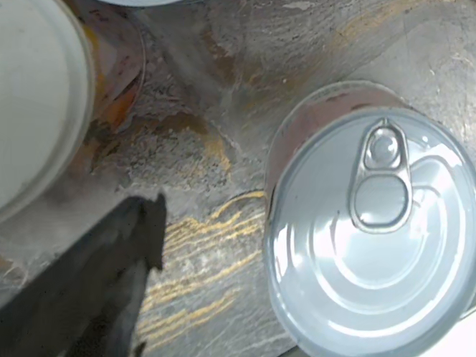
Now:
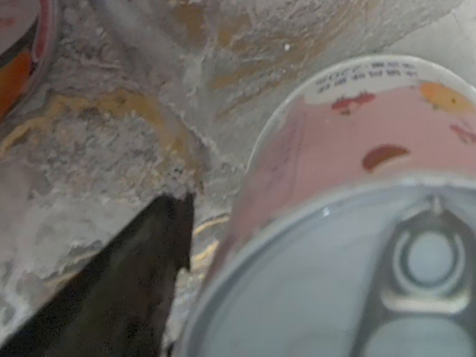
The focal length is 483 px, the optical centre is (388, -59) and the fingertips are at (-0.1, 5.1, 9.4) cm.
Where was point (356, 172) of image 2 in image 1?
[340, 111]
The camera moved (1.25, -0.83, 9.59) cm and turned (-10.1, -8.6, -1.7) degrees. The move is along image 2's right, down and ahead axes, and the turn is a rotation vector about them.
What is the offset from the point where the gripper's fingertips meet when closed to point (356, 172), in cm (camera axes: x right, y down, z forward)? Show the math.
Same point in image 1: (340, 111)
Lens distortion: small
Corrected for the turn = (340, 111) rotated by (10.1, 8.6, 1.7) degrees = (410, 19)
Shift in y = 19 − 172 = -153 px
Pixels from centre = 19 − (-59) = 78 px
Depth = (focal length × move down − pixels from centre × move ahead) ÷ shift = (483 × (-0.83) − 78 × 9.59) ÷ (-153) = (-400.89 − 748.02) ÷ (-153) = -1148.91 ÷ (-153) = 7.5 cm
Right of the camera ≈ -0.5 cm
Down from the camera ≈ 3.4 cm
From the fingertips = (right, down, depth) − fingertips = (-0.5, 3.4, 7.5) − (-0.1, 5.1, 9.4) = (-0.4, -1.7, -1.9) cm
Would the fingertips close on that exact spot? no
